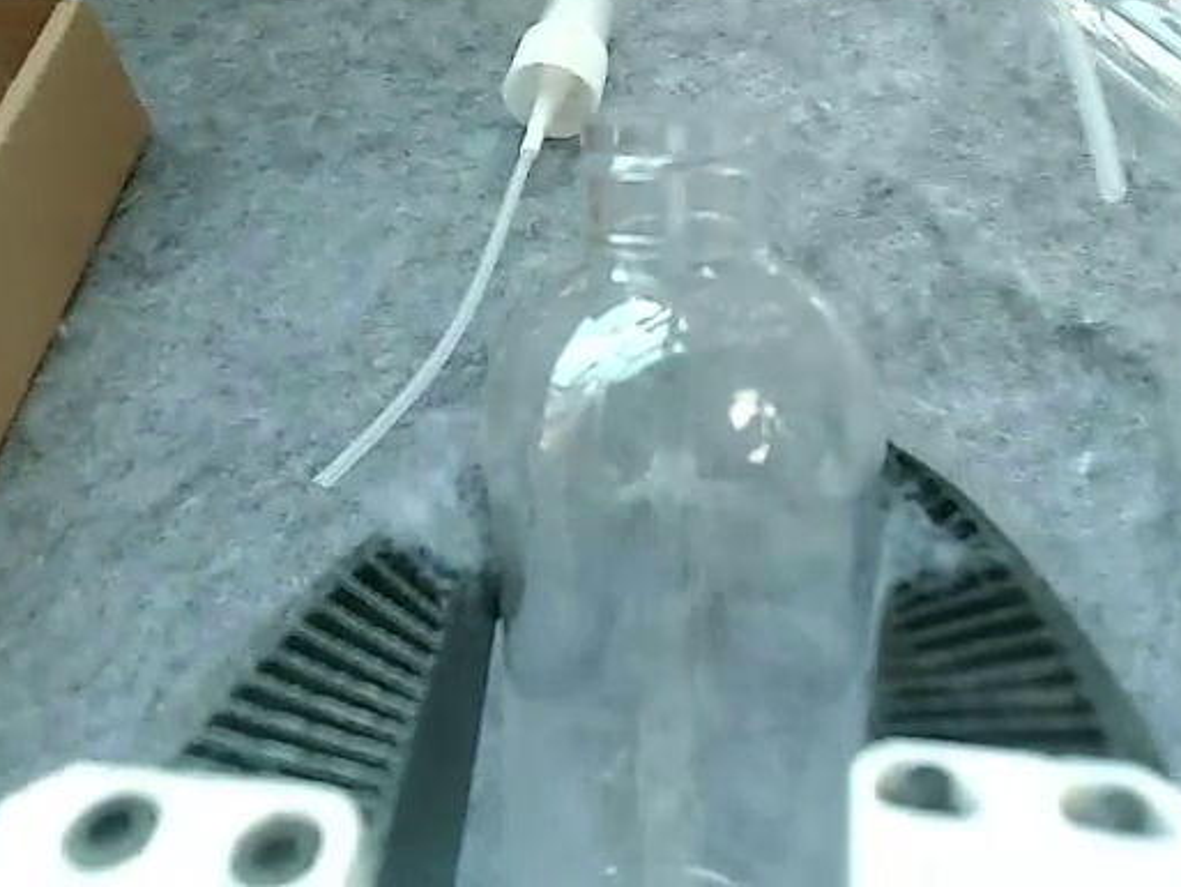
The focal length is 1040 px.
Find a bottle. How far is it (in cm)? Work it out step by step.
Location: (684, 438)
Endpoints: (491, 504), (871, 504)
Size in the image = 871 − 491 = 380 px
Actual size ≈ 3.8 cm
Distance from the camera = focal length × actual size ÷ size in the image = 1040 × 3.8 ÷ 380 = 10.4 cm
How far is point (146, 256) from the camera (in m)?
0.241
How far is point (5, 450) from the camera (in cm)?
21.7
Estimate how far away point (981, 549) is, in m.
0.098
